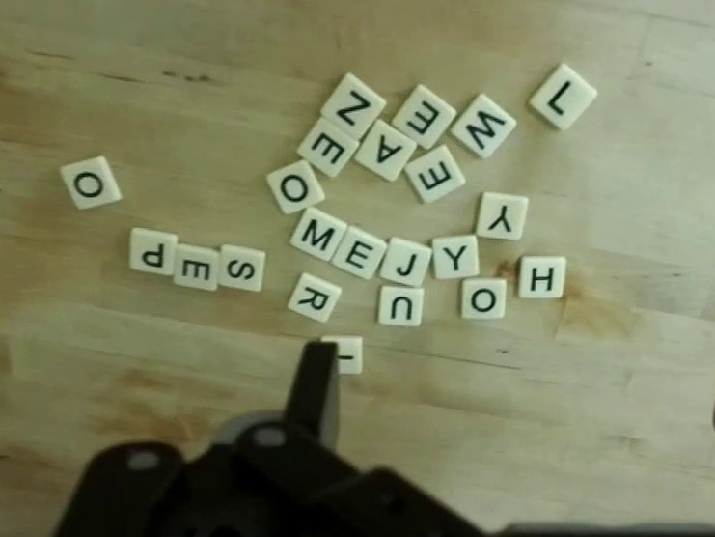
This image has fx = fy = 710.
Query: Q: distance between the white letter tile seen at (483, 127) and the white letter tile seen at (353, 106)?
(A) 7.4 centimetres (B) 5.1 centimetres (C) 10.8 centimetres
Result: B
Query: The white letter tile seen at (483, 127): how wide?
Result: 1.9 centimetres.
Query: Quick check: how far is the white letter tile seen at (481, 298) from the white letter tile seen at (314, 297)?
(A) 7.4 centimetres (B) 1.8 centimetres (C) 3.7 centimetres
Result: A
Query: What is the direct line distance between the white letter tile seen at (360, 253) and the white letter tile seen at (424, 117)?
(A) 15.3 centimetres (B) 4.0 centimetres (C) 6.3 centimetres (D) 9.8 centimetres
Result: C
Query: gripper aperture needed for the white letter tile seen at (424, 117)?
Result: 1.9 centimetres.
